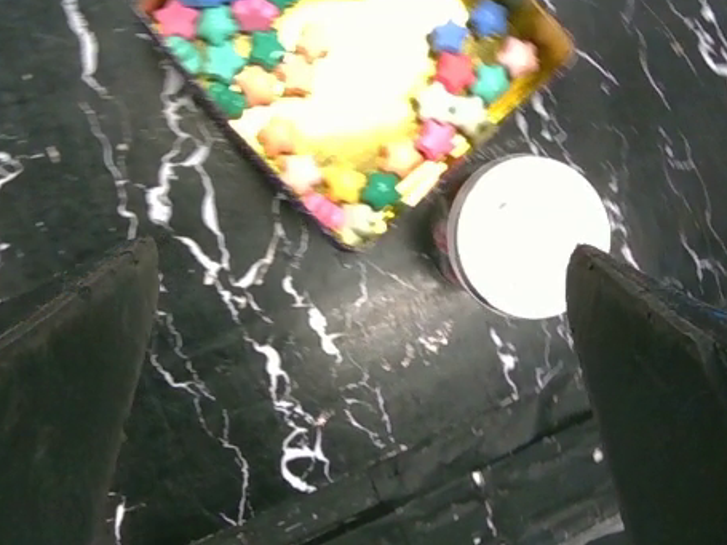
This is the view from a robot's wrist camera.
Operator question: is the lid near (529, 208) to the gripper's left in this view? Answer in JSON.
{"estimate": false}
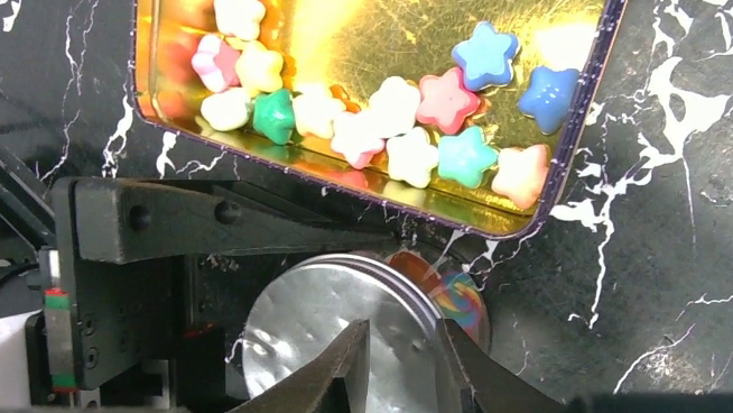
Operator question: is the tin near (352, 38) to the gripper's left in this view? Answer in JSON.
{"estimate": true}
